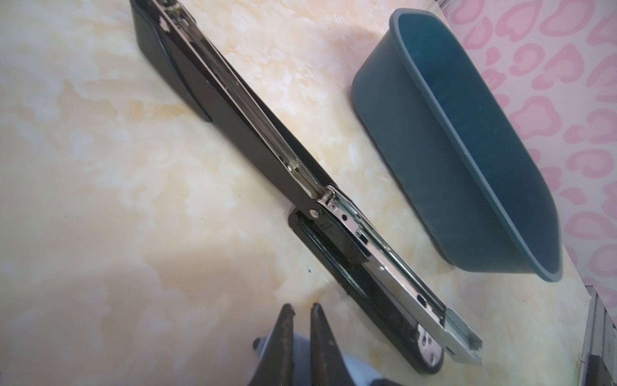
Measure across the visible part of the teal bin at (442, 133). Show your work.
Actual span ≈ 20.1 cm
Edges: (382, 38), (528, 272)
Span in pixels = √((528 − 382)² + (272 − 38)²) = 276 px
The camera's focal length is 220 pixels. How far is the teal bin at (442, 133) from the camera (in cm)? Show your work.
Depth = focal length × actual span ÷ span in pixels = 220 × 20.1 ÷ 276 = 16.0 cm
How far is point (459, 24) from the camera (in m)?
0.576
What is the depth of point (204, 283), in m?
0.106
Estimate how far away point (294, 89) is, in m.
0.183
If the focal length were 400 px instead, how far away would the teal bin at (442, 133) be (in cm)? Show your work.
Depth = focal length × actual span ÷ span in pixels = 400 × 20.1 ÷ 276 = 29.1 cm
